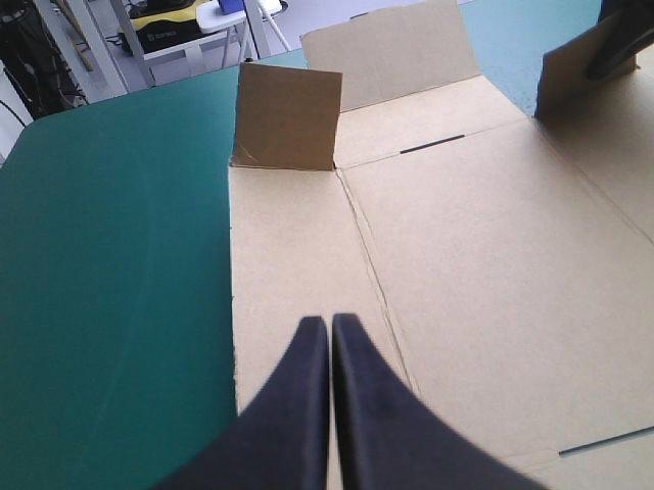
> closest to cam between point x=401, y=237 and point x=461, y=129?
Point x=401, y=237.
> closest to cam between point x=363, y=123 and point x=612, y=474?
Point x=612, y=474.
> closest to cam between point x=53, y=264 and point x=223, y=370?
Point x=223, y=370.
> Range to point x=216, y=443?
About 7.0 cm.
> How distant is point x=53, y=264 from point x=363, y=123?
About 32.3 cm.
